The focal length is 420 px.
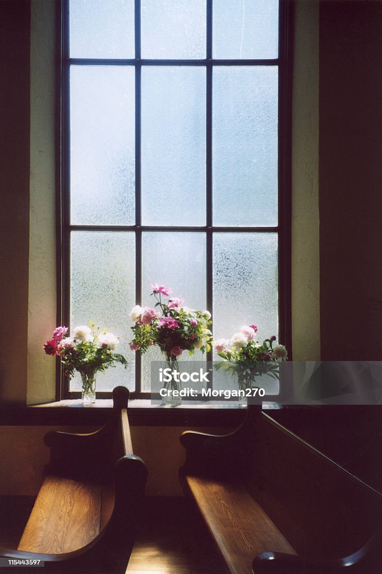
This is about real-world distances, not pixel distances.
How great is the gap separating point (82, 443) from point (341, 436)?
1496mm

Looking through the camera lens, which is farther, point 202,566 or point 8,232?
point 8,232

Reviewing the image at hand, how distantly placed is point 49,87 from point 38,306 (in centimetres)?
162

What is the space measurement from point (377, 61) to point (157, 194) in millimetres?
1792

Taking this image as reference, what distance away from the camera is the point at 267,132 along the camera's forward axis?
127 inches

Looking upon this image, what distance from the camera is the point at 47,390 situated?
2.97 m

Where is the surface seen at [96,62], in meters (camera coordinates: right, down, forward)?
(-0.72, -1.72, 3.20)

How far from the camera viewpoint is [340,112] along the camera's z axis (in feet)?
9.48

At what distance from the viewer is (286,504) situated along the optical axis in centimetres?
188

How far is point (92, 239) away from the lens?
319 cm

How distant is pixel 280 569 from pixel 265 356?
1.65 metres

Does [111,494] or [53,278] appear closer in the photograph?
[111,494]

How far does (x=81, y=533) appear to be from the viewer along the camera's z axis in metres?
1.80

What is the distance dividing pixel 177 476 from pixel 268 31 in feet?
10.9

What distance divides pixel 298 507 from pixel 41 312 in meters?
2.06

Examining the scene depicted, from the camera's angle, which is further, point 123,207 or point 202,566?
point 123,207

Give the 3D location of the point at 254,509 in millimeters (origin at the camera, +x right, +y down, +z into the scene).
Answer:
(318, 1107, 2082)

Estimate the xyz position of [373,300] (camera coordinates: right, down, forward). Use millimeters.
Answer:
(1247, 90, 2861)

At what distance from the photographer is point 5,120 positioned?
9.44 feet

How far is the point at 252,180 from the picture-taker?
3.22 m

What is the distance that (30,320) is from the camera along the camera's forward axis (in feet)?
9.38
